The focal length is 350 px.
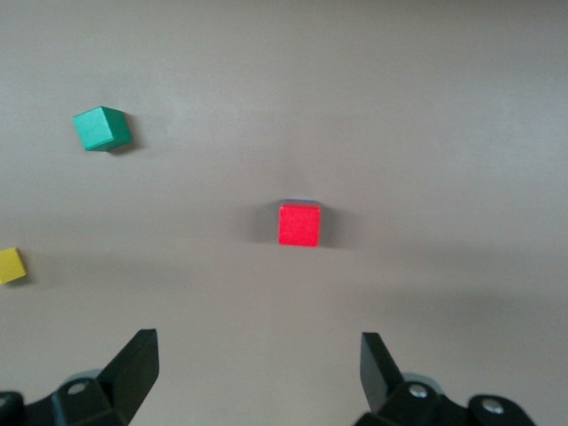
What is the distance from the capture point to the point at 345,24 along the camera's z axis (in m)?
0.47

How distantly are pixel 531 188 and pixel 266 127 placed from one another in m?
0.39

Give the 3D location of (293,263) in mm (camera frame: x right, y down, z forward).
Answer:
(15, 78, 532)

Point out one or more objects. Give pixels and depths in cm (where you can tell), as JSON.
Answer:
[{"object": "blue cube", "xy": [300, 203]}, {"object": "red block", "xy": [300, 225], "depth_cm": 43.2}]

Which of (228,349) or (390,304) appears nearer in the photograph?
(390,304)

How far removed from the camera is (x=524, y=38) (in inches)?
17.86

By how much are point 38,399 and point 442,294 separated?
2.364 ft

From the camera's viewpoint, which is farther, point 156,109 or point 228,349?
point 228,349

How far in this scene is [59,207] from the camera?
1.838 ft

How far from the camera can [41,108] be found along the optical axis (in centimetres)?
53.9

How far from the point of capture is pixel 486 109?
1.544ft

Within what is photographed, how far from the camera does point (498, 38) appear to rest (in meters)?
0.46

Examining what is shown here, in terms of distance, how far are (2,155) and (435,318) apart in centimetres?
73.2

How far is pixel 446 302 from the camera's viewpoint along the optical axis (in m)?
0.51

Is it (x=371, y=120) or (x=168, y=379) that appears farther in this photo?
(x=168, y=379)

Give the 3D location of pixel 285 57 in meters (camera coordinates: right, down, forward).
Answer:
(0.002, -0.220, 0.489)

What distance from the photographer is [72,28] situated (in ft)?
1.69

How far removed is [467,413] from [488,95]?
19.04 inches
